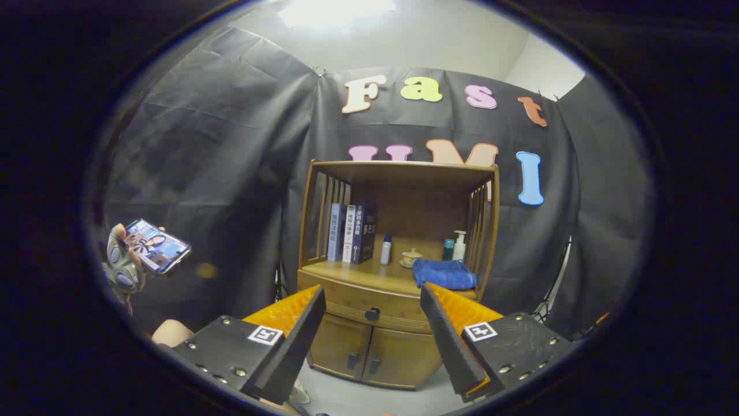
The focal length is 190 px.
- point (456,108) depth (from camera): 0.766 m.
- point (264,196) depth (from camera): 0.724 m.
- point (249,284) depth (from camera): 0.640 m.
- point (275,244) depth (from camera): 0.793 m.
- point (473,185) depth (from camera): 0.600 m.
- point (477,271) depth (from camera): 0.492 m.
